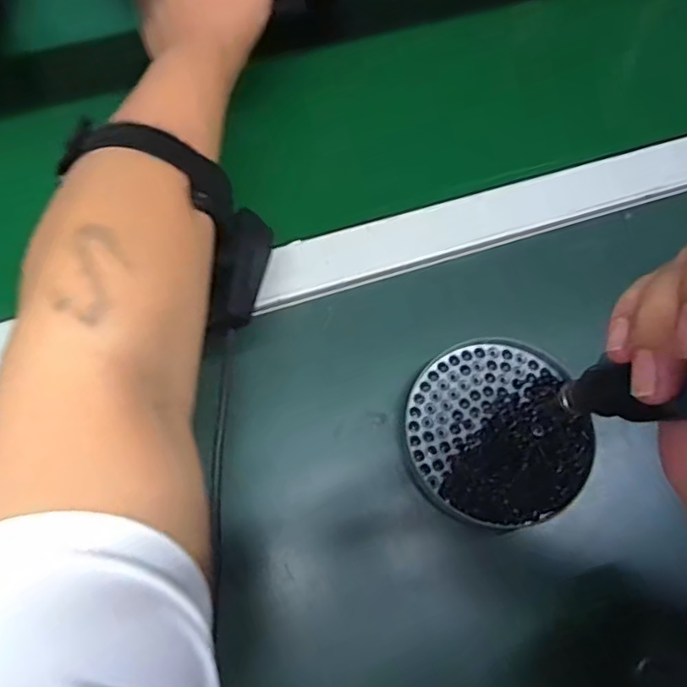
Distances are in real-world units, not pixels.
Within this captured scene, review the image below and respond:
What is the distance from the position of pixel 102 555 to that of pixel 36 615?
2.1cm

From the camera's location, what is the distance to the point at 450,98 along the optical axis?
3.158 feet

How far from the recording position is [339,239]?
0.422 meters

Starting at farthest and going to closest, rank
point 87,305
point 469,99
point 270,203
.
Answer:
point 270,203, point 469,99, point 87,305

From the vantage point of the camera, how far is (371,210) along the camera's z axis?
44.76 inches

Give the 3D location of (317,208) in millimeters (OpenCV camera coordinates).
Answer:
(-51, -265, 1157)

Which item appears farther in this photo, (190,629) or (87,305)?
(87,305)

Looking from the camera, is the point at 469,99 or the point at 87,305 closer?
the point at 87,305

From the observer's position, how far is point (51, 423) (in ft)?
0.614

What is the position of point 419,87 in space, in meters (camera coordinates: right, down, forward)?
(0.126, -0.425, 0.976)

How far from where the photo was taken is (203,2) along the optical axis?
1.151 feet

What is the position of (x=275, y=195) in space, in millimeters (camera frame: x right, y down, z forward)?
(-133, -289, 1151)

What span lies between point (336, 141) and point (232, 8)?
2.454 feet

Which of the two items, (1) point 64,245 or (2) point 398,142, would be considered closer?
(1) point 64,245

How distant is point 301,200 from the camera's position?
1155 millimetres

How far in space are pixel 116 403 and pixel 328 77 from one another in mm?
957

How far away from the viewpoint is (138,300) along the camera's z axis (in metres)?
0.220

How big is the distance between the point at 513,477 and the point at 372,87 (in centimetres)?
83.7

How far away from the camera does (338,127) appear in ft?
3.499

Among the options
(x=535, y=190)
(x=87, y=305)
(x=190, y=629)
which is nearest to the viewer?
(x=190, y=629)

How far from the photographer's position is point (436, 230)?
42.8 centimetres

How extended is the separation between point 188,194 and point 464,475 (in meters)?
0.222

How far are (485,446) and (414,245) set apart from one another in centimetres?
15.2
